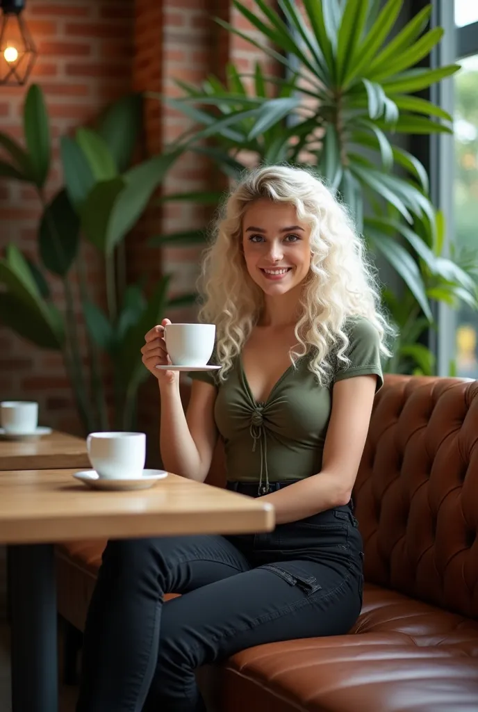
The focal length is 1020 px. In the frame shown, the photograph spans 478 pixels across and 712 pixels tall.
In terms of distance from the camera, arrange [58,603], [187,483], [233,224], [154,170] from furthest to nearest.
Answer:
[154,170]
[58,603]
[233,224]
[187,483]

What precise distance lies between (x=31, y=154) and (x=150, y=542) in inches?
88.3

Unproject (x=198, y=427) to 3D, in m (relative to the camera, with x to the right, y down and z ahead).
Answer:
(-0.09, 0.16, 2.29)

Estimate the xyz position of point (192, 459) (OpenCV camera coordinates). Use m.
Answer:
(-0.10, 0.23, 2.22)

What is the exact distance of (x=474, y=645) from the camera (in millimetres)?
1929

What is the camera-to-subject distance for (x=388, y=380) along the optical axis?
2.67 meters

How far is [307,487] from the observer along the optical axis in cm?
199

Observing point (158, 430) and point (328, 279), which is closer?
point (328, 279)

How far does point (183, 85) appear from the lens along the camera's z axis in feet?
11.0

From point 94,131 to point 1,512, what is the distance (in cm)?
290

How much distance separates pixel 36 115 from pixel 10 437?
156 centimetres

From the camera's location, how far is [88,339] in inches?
162

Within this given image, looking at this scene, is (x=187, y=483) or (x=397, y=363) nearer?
(x=187, y=483)

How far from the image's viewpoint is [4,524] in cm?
130

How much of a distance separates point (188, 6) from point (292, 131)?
1.14m

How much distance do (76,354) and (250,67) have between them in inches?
49.5

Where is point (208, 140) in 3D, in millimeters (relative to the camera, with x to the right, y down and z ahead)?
(-121, -839, 3967)

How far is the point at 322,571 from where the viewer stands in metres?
1.96

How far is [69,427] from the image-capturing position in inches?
163

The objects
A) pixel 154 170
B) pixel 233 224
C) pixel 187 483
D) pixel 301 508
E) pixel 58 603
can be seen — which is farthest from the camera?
pixel 154 170

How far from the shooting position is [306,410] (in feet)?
6.86

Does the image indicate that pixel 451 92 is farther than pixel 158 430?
No

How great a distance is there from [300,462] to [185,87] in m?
1.66
